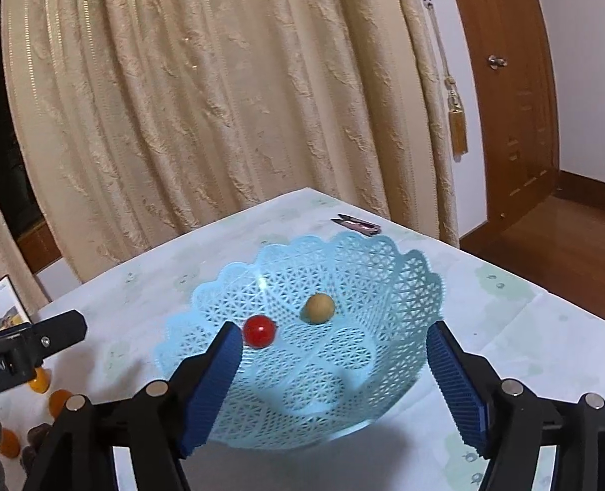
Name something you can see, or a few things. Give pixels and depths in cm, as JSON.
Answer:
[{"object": "tan round fruit", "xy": [318, 309], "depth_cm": 25.7}, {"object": "red tomato", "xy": [259, 330], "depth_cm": 25.2}, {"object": "light blue lattice basket", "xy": [385, 280], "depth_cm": 25.1}]

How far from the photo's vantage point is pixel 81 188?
2.058 feet

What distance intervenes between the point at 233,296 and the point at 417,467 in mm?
215

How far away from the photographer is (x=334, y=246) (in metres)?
0.291

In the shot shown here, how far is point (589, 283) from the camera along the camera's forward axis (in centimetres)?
96.2

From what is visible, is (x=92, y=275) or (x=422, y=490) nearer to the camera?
(x=422, y=490)

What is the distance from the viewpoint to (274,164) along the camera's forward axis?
0.841 meters

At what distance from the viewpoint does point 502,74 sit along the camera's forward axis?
113.2cm

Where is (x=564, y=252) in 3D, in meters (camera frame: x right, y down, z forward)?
(1.383, 0.032, 1.196)

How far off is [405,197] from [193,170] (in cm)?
63.7

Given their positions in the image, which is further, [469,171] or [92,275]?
[469,171]

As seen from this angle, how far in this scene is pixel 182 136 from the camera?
72.5 centimetres

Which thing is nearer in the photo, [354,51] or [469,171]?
[354,51]

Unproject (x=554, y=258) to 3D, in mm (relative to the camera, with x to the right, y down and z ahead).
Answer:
(1290, 63, 1193)

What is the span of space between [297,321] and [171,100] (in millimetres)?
683

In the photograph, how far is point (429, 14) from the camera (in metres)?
0.880

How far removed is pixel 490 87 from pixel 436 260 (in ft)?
4.446

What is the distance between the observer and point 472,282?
0.250m
